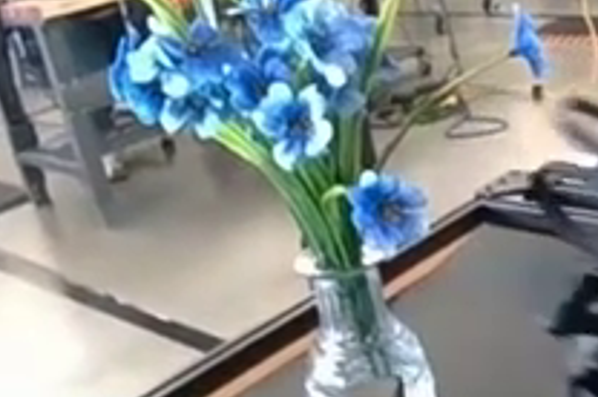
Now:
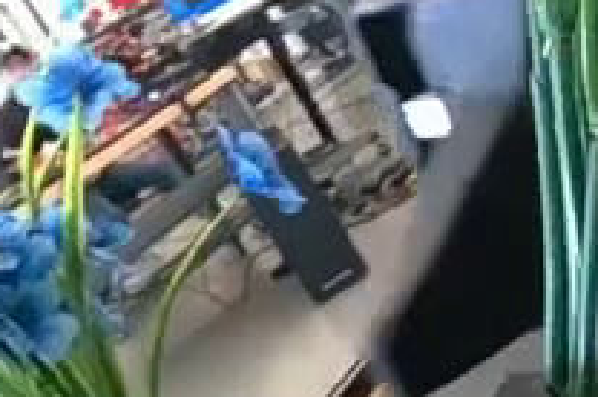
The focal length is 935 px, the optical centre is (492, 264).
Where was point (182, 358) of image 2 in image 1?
[175, 190]
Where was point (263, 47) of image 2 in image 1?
out of view
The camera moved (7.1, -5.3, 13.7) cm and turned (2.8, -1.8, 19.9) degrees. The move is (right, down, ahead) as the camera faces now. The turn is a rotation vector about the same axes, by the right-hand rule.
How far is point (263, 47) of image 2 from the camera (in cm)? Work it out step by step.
In image 1: out of view, so can't triangulate
Depth ≈ 468.4 cm
